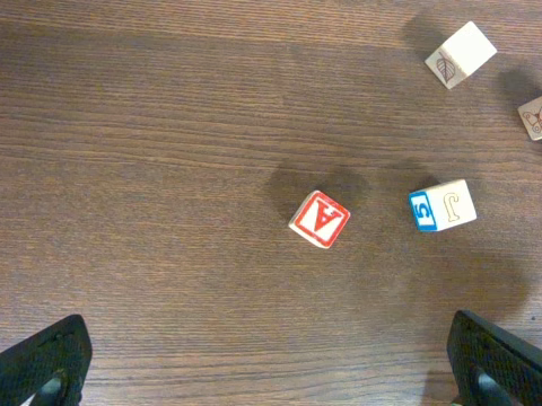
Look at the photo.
What's the depth of the surface at (155, 284) in this frame? Use centimeters. Number only.
Answer: 27.0
Need depth of the surface at (526, 21) from the camera. Use centimeters. Number only.
Answer: 30.7
The surface at (508, 367) nearer to the lens than the surface at (63, 244)?
Answer: Yes
Estimate the distance between the camera and the surface at (409, 140). Use centimeters. Number only.
Answer: 29.2
For this image, determine the depth of the surface at (424, 80). Use centimeters. Number only.
Answer: 29.7
